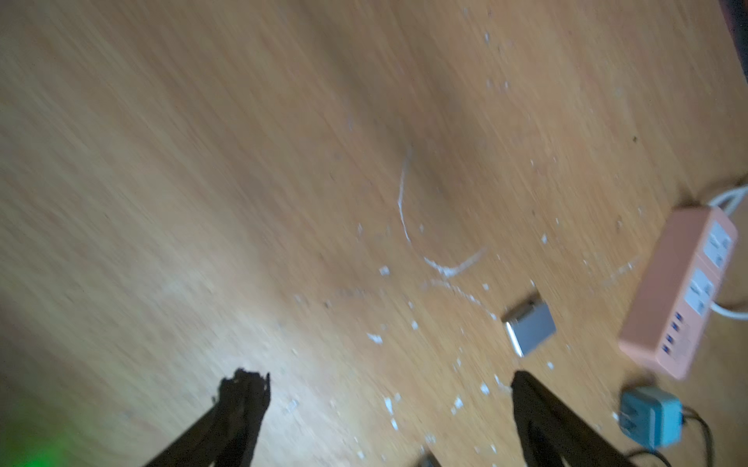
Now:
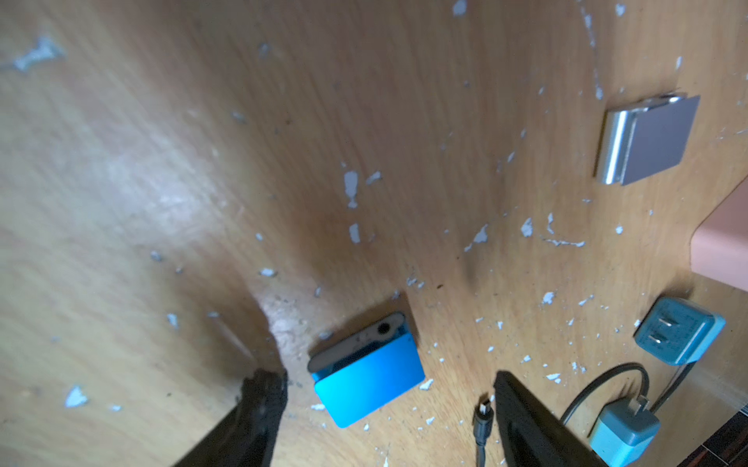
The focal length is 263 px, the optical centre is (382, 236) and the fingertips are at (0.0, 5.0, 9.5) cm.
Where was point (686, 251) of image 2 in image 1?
[621, 355]
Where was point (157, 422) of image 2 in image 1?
out of view
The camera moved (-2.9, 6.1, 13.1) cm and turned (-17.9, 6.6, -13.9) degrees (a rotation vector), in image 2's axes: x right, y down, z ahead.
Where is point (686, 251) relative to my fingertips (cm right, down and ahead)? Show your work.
In image 1: (621, 355)
Lens distortion: small
Without the rotation = (621, 355) rotated by (17.9, -6.6, 13.9) degrees = (531, 301)
Parallax in x = 531 − 686 = -155 px
Pixels from centre = 531 − 382 = 149 px
Depth = (focal length × move right − pixels from centre × move ahead) ÷ parallax = (263 × (-2.9) − 149 × 13.1) ÷ (-155) = (-762.7 − 1951.9) ÷ (-155) = -2714.6 ÷ (-155) = 17.5 cm
Right of the camera = (x − centre x) × depth ÷ focal length = (686 − 382) × 17.5 ÷ 263 = 20.2 cm
Down from the camera = (y − centre y) × depth ÷ focal length = (251 − 236) × 17.5 ÷ 263 = 1.0 cm
Offset = (right, down, depth) − fingertips = (20.2, 1.0, 17.5) − (0.0, 5.0, 9.5) = (20.2, -4.0, 8.0) cm
Is that point where the fingertips would close? no
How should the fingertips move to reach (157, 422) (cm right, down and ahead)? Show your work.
In image 1: out of view, so can't triangulate
Depth by eye ≈ 9.0 cm
Right of the camera ≈ -7.8 cm
Down from the camera ≈ 6.0 cm
Offset = (right, down, depth) − fingertips = (-7.8, 6.0, 9.0) − (0.0, 5.0, 9.5) = (-7.8, 1.0, -0.5) cm
Is that point where the fingertips would close? no
